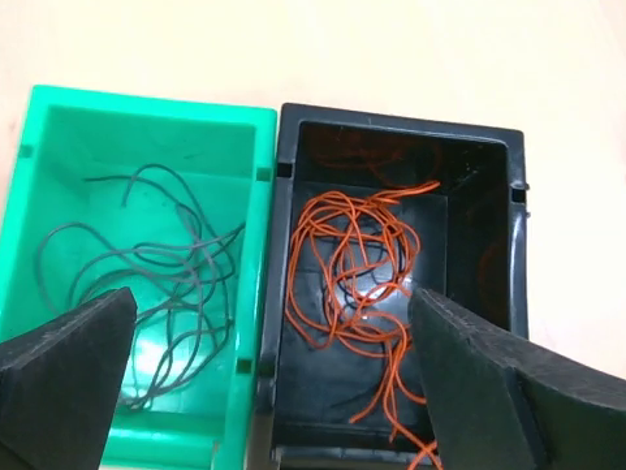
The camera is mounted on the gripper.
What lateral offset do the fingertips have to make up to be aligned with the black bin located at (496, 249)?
right: 10.8 cm
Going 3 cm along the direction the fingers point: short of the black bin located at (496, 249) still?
yes
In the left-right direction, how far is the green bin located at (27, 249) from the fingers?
left: 12.7 cm
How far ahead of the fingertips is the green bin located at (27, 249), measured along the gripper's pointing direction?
approximately 7.8 cm
